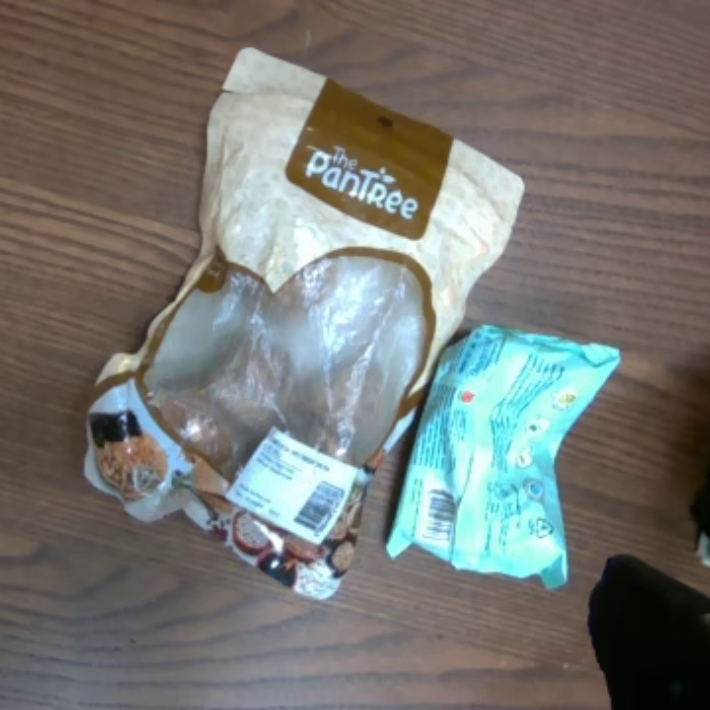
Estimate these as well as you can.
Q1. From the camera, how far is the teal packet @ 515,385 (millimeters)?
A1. Its depth is about 287 mm.

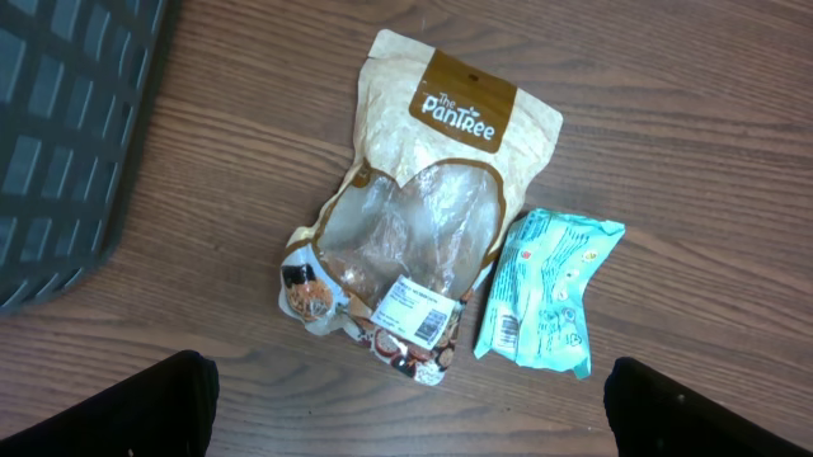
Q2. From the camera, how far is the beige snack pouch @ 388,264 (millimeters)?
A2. Its depth is about 273 mm.

